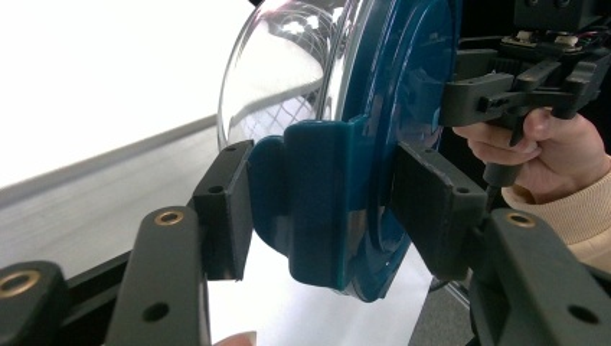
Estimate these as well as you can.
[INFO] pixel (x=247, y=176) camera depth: 4.0 inches
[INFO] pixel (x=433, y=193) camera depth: 3.5 inches
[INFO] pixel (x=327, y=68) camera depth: 4.2 inches
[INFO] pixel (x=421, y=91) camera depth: 5.5 inches
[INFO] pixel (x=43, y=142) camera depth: 14.0 inches
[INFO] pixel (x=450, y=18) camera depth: 5.6 inches
